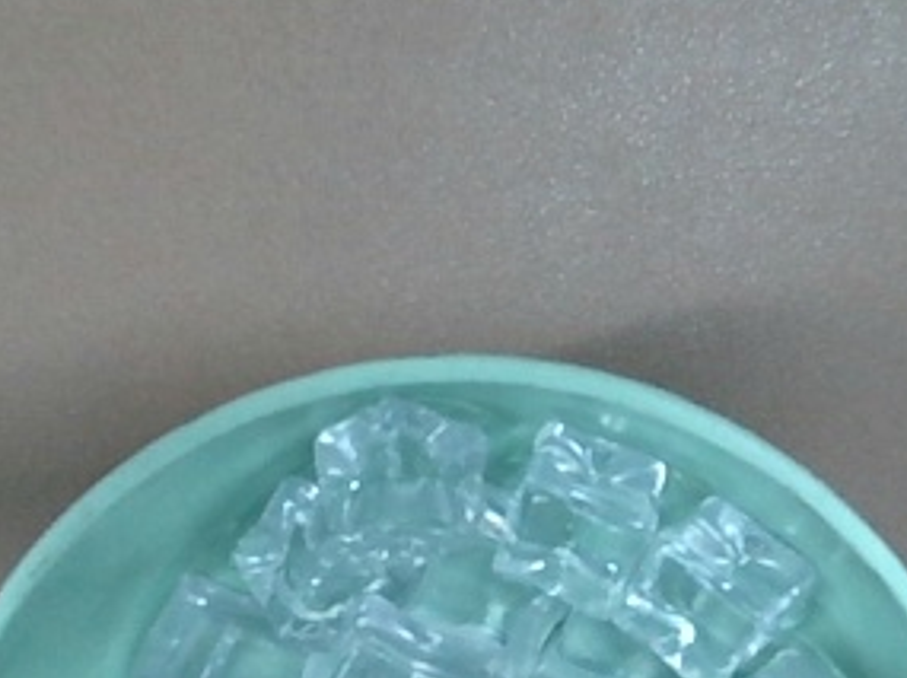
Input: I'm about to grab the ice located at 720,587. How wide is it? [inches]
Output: ~0.8 inches
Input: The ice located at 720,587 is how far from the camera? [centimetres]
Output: ~16.8 centimetres
